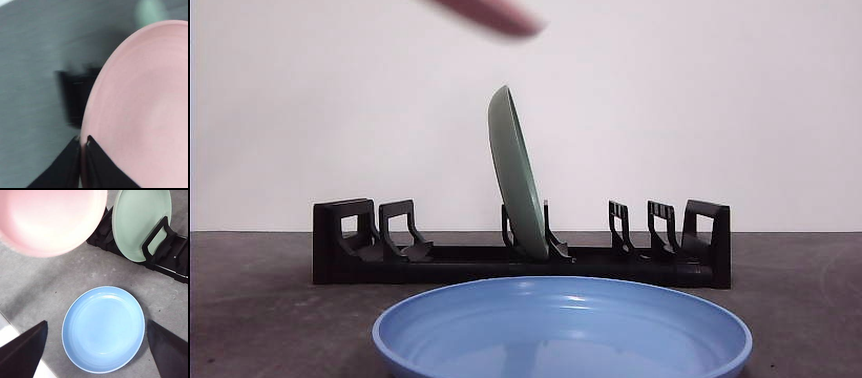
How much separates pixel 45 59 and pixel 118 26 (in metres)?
0.203

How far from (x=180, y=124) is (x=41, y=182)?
120 millimetres

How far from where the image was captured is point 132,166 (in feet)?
0.455

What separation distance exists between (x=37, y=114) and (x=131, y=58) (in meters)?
0.393

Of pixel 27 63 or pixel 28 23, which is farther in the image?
pixel 28 23

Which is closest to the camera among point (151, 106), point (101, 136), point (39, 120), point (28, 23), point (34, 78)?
point (101, 136)

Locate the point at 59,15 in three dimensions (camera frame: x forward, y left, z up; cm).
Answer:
(56.0, 9.3, 21.4)

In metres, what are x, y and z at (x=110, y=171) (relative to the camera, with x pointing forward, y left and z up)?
(0.083, -0.006, -0.031)

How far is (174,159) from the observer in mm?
154

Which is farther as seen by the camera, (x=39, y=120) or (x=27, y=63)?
(x=27, y=63)

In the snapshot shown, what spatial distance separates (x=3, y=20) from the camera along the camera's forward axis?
1.974 ft

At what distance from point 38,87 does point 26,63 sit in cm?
8.1

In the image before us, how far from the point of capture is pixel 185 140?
0.160 m

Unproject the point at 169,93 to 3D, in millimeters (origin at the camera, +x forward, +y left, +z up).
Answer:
(159, -56, 0)

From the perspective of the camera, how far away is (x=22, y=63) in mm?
545

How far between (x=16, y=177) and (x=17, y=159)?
3.9 centimetres

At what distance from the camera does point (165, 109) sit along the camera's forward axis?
0.156m

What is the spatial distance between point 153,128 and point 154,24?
0.246 ft

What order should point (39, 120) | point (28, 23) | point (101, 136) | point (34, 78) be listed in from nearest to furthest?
point (101, 136) → point (39, 120) → point (34, 78) → point (28, 23)

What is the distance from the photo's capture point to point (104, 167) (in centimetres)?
8.6

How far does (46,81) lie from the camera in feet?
1.689

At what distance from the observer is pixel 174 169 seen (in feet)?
0.503

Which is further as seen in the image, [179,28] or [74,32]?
[74,32]
